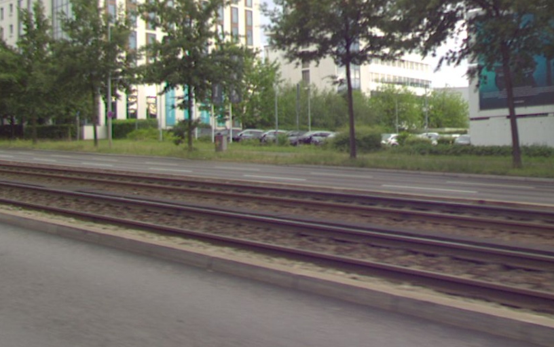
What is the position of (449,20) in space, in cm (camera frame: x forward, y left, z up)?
(2457, -651, 559)

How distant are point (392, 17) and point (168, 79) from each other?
16.3m

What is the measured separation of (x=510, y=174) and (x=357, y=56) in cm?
949

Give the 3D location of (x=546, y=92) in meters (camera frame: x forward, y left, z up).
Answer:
(39.87, -16.56, 4.78)

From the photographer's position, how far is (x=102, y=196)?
50.3ft

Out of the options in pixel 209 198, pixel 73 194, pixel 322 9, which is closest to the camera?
pixel 209 198

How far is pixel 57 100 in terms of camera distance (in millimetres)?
59411

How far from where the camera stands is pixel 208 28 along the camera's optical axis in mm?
42838

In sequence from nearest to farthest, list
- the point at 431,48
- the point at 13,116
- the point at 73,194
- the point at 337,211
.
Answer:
the point at 337,211
the point at 73,194
the point at 431,48
the point at 13,116

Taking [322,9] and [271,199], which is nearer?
[271,199]

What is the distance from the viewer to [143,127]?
245 ft

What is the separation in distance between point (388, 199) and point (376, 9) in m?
16.0

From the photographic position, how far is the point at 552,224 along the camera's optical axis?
1033 centimetres

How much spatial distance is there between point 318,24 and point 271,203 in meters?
15.7

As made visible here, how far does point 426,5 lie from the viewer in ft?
77.5

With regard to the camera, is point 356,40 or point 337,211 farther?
point 356,40

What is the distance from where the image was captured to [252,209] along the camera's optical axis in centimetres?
1260

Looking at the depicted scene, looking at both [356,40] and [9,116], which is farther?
[9,116]

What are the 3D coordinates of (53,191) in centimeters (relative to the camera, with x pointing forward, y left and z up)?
(1638, 505, -36)

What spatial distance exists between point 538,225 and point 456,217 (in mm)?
1546

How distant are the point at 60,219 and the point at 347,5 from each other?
18.6 m

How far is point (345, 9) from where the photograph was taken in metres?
28.9

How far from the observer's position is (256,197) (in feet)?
51.1
